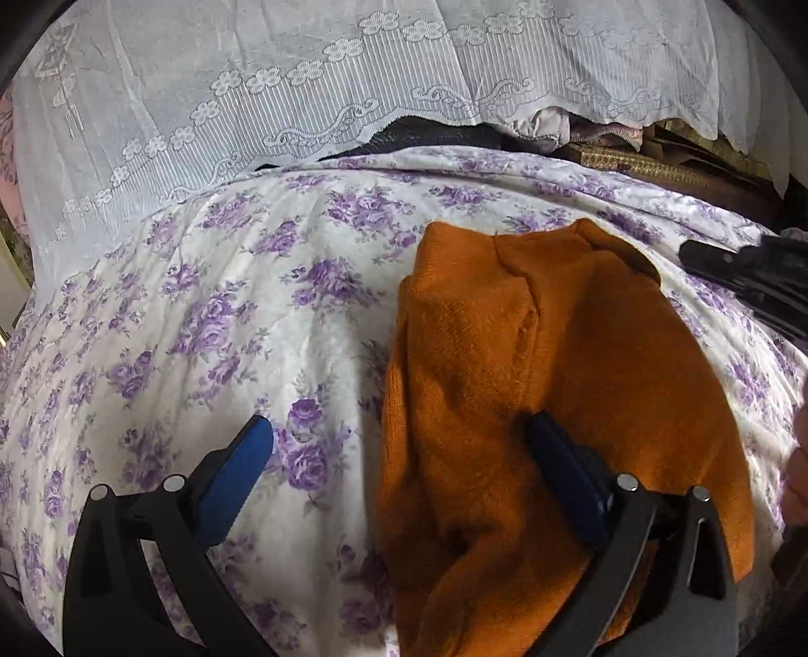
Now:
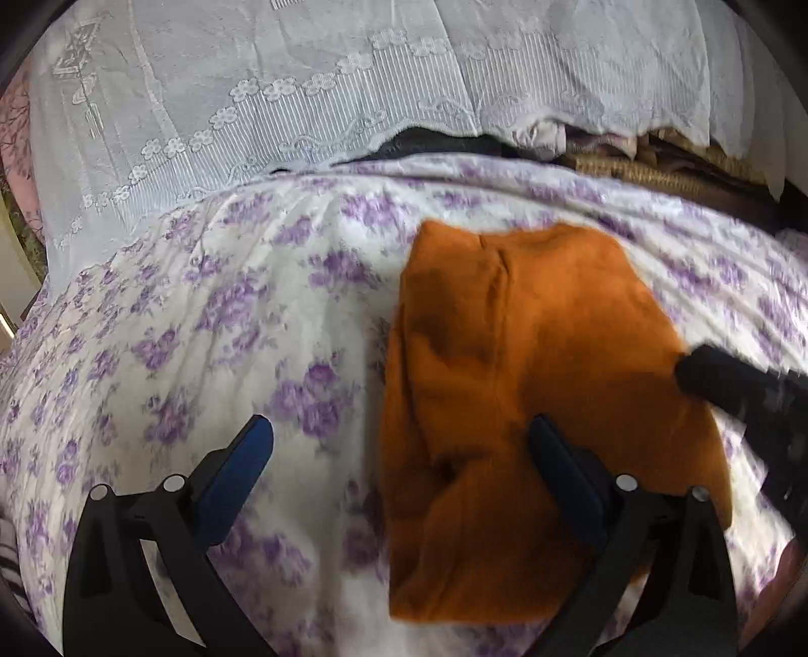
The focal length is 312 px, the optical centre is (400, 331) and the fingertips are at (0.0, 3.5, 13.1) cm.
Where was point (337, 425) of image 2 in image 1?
[326, 476]
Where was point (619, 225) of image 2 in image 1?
[634, 224]
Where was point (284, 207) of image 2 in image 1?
[267, 208]
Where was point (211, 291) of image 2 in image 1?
[188, 307]
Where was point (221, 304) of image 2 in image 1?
[197, 325]
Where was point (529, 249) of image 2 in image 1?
[547, 253]
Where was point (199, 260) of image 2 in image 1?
[177, 270]
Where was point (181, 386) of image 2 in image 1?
[156, 421]
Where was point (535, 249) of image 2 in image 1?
[553, 252]
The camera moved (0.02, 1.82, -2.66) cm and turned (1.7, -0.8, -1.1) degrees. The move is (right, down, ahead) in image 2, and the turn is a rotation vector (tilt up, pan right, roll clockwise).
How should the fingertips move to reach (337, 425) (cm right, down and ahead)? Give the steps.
In image 1: (326, 476)
Lens distortion: too large to triangulate
Depth by eye ≈ 13.8 cm
Right of the camera ≈ -2.9 cm
Down from the camera ≈ 4.4 cm
Offset = (right, down, depth) − fingertips = (-2.9, 4.4, 13.8) − (0.0, 3.5, 13.1) = (-2.9, 0.9, 0.7) cm
Is that point where the fingertips would close? maybe
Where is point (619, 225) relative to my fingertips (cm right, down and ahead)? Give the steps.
In image 1: (634, 224)
Lens distortion: too large to triangulate
Depth by eye ≈ 22.7 cm
Right of the camera ≈ 20.7 cm
Down from the camera ≈ -10.0 cm
Offset = (right, down, depth) − fingertips = (20.7, -10.0, 22.7) − (0.0, 3.5, 13.1) = (20.7, -13.5, 9.6) cm
Is that point where the fingertips would close? no
